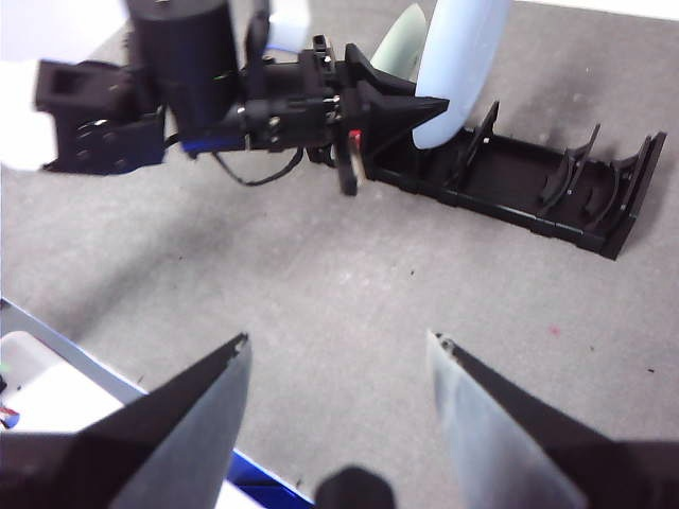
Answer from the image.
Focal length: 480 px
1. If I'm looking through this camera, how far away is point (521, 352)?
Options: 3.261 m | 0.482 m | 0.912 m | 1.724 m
0.482 m
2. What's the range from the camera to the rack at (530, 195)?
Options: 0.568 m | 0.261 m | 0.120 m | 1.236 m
0.568 m
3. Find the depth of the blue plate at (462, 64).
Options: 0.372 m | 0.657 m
0.372 m
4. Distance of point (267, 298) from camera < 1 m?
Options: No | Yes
Yes
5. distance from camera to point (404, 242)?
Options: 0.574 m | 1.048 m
0.574 m
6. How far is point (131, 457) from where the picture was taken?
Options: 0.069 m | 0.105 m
0.069 m
